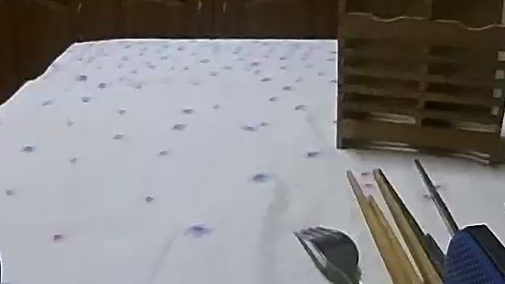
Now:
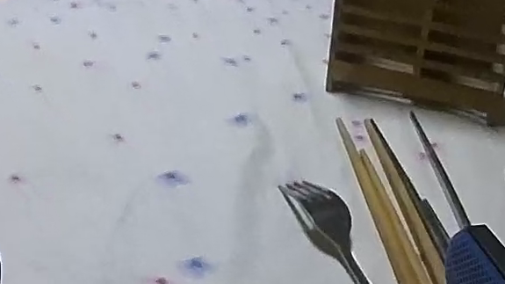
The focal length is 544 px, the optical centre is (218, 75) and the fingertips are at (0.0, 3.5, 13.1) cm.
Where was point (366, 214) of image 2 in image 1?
[374, 249]
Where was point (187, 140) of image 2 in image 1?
[211, 197]
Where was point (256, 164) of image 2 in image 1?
[273, 215]
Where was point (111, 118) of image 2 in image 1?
[142, 182]
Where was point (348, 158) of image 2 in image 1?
[357, 204]
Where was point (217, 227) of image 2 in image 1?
[240, 268]
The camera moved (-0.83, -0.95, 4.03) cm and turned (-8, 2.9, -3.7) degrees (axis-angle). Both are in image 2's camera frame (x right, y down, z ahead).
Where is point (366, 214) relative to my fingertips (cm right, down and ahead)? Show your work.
Same point in image 1: (374, 249)
Lens distortion: too large to triangulate
Depth by eye ≈ 28.8 cm
Right of the camera ≈ 8.2 cm
Down from the camera ≈ 7.7 cm
From the fingertips = (right, down, depth) − fingertips = (8.2, 7.7, 28.8) − (0.0, 3.5, 13.1) = (8.2, 4.2, 15.7) cm
Is that point where the fingertips would close? no
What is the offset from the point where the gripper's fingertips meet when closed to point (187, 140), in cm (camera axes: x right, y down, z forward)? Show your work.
Same point in image 1: (211, 197)
Lens distortion: too large to triangulate
Depth by eye ≈ 34.2 cm
Right of the camera = (x − centre x) × depth / focal length = (187 − 218) × 34.2 / 544 = -1.9 cm
Down from the camera = (y − centre y) × depth / focal length = (140 − 75) × 34.2 / 544 = 4.1 cm
From the fingertips = (right, down, depth) − fingertips = (-1.9, 4.1, 34.2) − (0.0, 3.5, 13.1) = (-1.9, 0.6, 21.1) cm
Is that point where the fingertips would close? no
